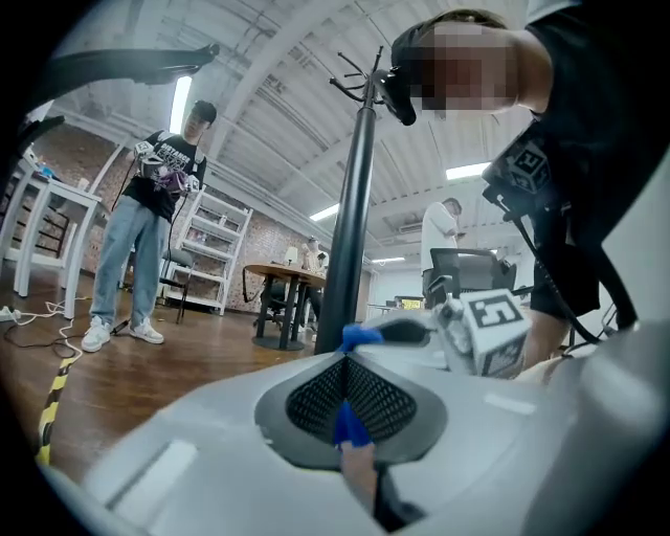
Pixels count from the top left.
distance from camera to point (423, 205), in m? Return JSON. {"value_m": 2.753}
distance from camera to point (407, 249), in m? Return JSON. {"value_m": 4.723}
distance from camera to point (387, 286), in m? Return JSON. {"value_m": 5.229}
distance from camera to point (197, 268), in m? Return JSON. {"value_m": 2.323}
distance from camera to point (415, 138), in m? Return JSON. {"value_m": 1.775}
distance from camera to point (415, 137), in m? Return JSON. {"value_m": 1.759}
